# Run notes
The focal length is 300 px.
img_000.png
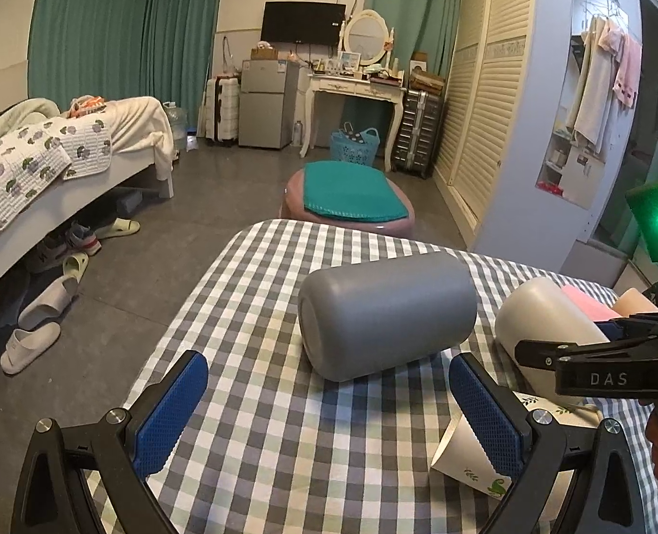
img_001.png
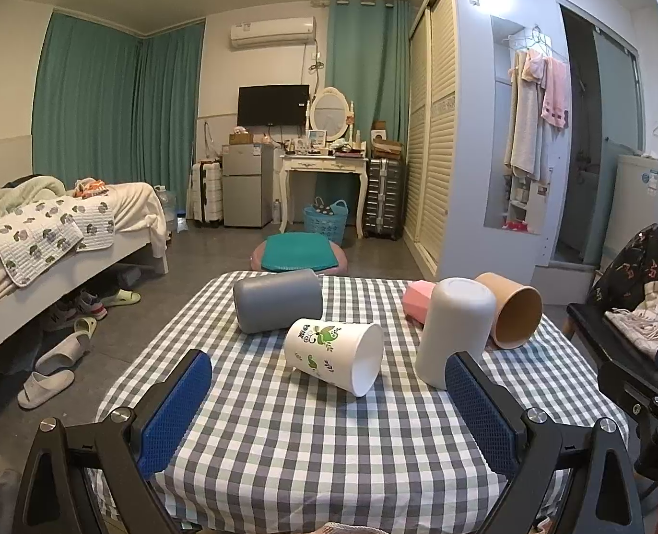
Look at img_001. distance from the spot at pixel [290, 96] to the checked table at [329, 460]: 9.8 ft
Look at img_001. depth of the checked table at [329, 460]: 0.6 ft
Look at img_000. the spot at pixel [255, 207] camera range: 4.9 ft
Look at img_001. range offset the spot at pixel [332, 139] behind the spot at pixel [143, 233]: 3.9 ft
